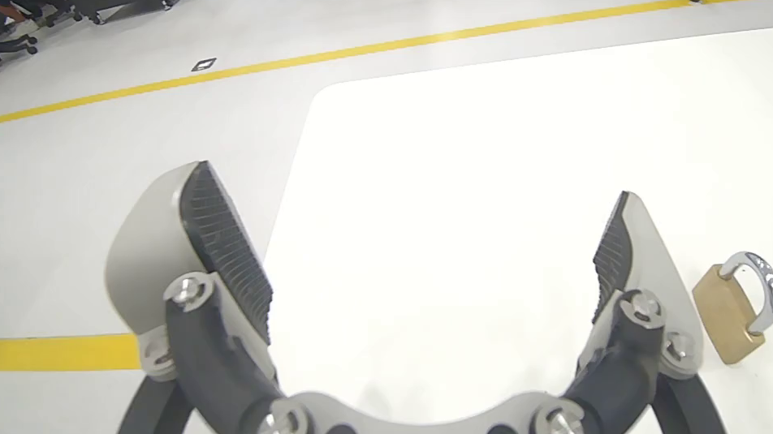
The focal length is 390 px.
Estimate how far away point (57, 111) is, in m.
2.168
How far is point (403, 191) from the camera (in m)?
0.331
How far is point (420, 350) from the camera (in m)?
0.239
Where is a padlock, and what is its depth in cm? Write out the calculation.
Pixel: (731, 315)
Edge pixels: (719, 264), (762, 343)
Apparent size = √((762 − 719)² + (343 − 264)²) = 90 px
Actual size ≈ 4.3 cm
Distance = focal length × actual size / apparent size = 390 × 4.3 / 90 = 18.6 cm
